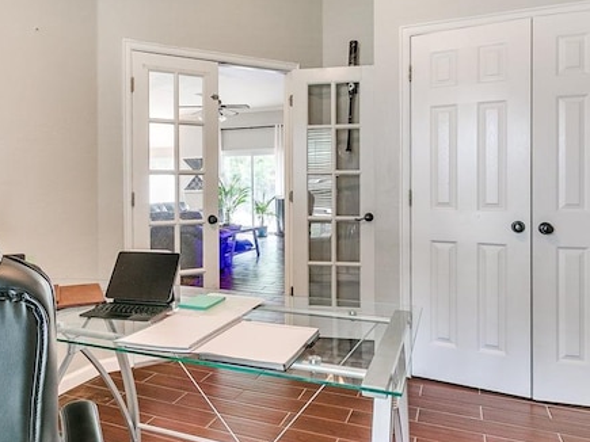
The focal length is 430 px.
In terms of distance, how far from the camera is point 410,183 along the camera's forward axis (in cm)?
265

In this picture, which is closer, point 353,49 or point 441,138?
point 441,138

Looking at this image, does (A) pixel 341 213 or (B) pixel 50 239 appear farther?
(A) pixel 341 213

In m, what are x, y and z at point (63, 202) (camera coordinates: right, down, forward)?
(-1.36, -0.11, 2.58)

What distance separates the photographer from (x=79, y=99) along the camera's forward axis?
2644mm

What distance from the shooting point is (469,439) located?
6.69 ft

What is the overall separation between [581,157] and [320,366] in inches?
78.8

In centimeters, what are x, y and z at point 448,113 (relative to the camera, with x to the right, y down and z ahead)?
(91, -64, 252)

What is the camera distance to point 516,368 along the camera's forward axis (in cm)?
245

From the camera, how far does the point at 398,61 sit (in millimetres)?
2625

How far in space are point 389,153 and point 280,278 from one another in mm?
3571

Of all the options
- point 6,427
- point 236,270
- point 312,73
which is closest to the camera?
point 6,427

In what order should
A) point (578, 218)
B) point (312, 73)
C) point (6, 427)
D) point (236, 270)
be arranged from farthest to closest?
1. point (236, 270)
2. point (312, 73)
3. point (578, 218)
4. point (6, 427)

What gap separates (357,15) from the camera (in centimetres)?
334

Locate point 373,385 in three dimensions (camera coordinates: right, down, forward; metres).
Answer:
(0.17, 0.36, 0.96)

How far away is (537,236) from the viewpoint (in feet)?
7.75

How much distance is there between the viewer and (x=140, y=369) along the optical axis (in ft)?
9.63

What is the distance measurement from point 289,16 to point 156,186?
168 cm

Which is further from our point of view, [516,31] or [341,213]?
[341,213]

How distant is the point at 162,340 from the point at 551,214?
2.12 m

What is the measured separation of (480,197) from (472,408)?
1.15 m

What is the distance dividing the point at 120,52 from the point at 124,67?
100mm

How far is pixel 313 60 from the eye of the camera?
11.3 feet
